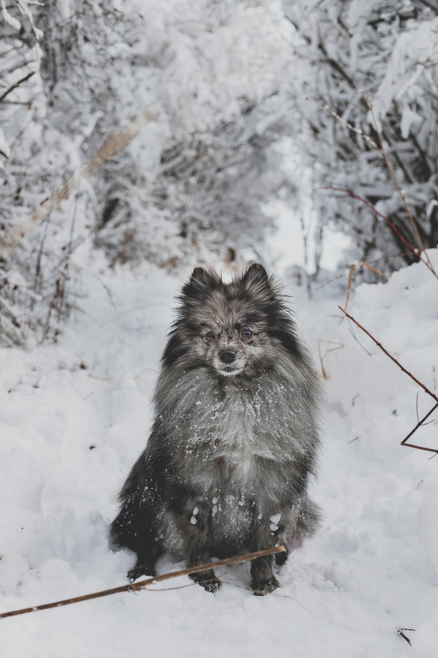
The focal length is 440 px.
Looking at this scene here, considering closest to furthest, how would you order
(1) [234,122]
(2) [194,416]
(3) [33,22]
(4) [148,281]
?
(2) [194,416] < (3) [33,22] < (4) [148,281] < (1) [234,122]

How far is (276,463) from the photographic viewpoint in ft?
7.79

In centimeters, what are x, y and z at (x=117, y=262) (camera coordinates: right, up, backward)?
(-220, 143, -945)

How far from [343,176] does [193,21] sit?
4.14 m

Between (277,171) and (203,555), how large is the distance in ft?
42.1

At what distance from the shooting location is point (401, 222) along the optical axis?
209 inches

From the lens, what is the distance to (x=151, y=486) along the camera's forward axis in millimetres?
2518

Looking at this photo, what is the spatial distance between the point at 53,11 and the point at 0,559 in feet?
14.8

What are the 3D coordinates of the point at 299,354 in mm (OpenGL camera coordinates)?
(485, -153, -2637)

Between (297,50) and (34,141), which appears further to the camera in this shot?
(297,50)

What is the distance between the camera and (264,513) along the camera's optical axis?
2.38 m

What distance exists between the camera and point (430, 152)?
4938 mm

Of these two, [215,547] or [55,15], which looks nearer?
[215,547]

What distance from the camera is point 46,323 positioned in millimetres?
4609

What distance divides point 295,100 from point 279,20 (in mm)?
1139

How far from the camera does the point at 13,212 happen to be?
14.1 feet

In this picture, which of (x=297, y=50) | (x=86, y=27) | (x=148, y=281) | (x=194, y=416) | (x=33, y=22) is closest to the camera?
(x=194, y=416)

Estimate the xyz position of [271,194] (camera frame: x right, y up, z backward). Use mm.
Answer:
(1831, 4722, -15359)

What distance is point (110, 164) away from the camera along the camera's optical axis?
371 inches

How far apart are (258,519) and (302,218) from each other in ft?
15.2

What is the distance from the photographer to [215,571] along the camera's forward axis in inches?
100

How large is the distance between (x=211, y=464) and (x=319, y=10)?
18.8ft

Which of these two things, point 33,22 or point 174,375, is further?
point 33,22
